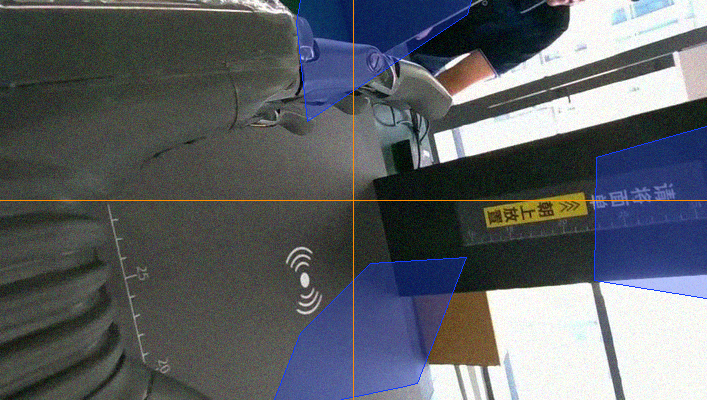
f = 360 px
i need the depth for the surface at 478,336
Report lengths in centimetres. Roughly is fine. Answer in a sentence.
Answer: The distance between the lens and the surface at 478,336 is 51 centimetres.
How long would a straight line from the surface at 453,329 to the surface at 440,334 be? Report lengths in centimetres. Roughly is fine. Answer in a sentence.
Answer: The surface at 453,329 and the surface at 440,334 are 2 centimetres apart.
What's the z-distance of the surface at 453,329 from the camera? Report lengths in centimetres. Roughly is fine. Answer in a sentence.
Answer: Along the camera's viewing axis, the surface at 453,329 is 52 centimetres out.
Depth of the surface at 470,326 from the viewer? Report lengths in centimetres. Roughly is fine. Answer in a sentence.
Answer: In camera coordinates, the surface at 470,326 has a depth of 52 centimetres.
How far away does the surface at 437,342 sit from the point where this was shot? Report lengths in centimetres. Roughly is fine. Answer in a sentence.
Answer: The surface at 437,342 lies at roughly 53 centimetres from the camera.
